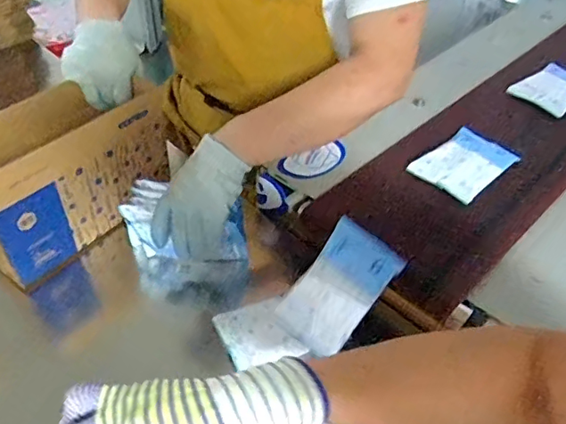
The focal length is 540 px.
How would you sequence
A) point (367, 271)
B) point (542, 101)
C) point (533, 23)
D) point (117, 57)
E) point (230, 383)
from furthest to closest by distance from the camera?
point (533, 23)
point (542, 101)
point (117, 57)
point (367, 271)
point (230, 383)

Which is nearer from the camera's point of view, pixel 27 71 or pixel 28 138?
pixel 28 138

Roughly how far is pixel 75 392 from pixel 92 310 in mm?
398

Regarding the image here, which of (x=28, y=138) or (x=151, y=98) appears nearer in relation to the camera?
(x=28, y=138)

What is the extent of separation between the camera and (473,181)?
2.132 feet

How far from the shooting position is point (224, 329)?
59.5 centimetres

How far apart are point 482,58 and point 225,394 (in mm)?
794

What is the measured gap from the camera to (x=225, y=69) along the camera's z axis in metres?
0.789

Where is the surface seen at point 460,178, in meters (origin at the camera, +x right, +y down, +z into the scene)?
(0.213, -0.040, 0.654)

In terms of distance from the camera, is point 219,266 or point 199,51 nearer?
point 219,266

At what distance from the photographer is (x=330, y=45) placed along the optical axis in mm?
693

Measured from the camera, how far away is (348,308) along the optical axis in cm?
56.6

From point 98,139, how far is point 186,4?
9.50 inches

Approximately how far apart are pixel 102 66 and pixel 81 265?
0.830 feet

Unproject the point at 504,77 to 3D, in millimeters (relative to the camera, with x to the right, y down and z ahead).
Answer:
(340, -207, 840)

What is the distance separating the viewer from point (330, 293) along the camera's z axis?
0.576 m

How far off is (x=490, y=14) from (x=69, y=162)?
3.944ft

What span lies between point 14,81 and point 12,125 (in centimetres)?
54.5

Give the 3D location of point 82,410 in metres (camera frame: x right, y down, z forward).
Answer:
(-0.122, 0.121, 0.322)

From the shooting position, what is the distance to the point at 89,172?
62.9cm

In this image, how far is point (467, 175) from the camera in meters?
0.658

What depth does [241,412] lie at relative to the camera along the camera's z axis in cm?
31.8

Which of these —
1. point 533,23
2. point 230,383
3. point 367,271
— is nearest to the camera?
point 230,383
